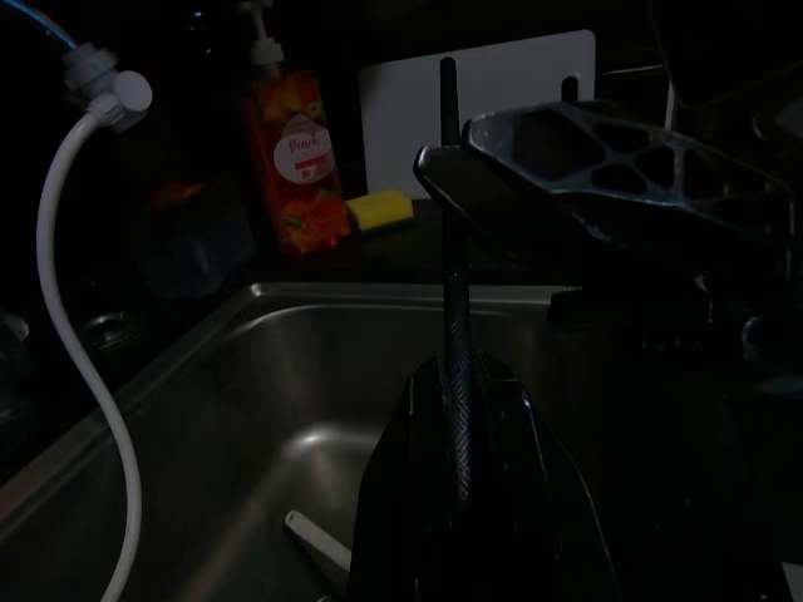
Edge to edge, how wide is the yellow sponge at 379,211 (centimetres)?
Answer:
Around 7.5 centimetres
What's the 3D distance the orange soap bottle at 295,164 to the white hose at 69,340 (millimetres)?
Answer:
Around 284 millimetres
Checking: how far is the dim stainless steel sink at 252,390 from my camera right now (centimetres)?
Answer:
Around 54.7 centimetres
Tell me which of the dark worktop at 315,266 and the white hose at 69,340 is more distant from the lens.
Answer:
The dark worktop
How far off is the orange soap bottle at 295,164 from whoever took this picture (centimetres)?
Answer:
Around 55.9 centimetres
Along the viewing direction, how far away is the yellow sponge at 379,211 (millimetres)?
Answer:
Around 633 millimetres
